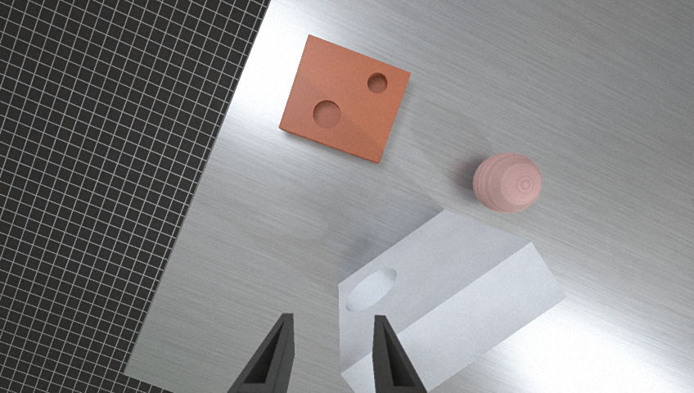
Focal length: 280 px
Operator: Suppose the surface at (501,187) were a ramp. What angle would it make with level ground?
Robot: 38 degrees
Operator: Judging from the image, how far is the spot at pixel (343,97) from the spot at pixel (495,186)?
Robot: 4.4 in
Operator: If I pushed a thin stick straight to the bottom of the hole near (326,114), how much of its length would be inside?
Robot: 0.2 in
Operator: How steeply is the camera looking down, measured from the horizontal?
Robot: 84 degrees
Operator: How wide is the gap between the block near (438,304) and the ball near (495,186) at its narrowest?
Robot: 0.7 in
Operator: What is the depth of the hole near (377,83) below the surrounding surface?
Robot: 0.3 in
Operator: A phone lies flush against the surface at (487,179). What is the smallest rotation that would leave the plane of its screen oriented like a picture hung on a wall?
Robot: 26 degrees
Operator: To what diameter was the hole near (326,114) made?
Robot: 0.7 in
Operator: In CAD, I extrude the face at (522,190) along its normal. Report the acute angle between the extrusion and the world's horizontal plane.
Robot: 79 degrees
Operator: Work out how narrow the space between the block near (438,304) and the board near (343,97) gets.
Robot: 2.2 in
